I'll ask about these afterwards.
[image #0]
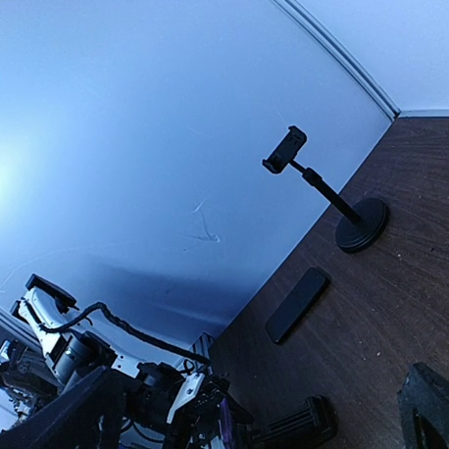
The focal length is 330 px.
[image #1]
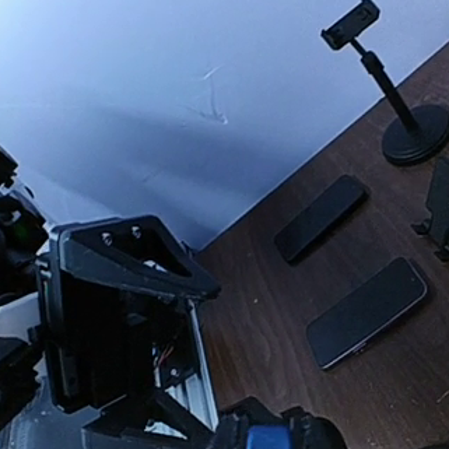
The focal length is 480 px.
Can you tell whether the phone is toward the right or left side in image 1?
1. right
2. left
1
